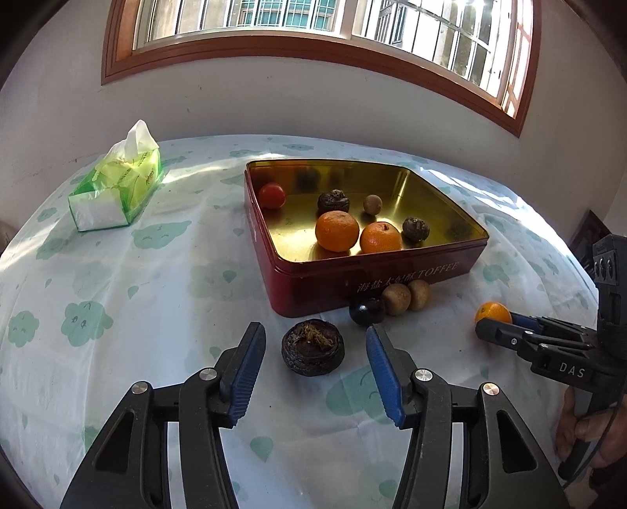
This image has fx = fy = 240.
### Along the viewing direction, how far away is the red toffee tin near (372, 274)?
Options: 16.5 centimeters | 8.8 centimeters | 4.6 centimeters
16.5 centimeters

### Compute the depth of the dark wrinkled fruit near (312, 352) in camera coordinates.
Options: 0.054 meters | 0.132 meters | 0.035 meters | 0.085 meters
0.132 meters

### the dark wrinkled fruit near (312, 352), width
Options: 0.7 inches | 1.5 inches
1.5 inches

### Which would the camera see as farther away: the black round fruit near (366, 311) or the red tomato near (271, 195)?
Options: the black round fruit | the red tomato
the red tomato

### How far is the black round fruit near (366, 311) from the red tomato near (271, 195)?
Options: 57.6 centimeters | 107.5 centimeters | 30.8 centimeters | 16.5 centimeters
16.5 centimeters

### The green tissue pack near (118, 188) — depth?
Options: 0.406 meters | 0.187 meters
0.187 meters

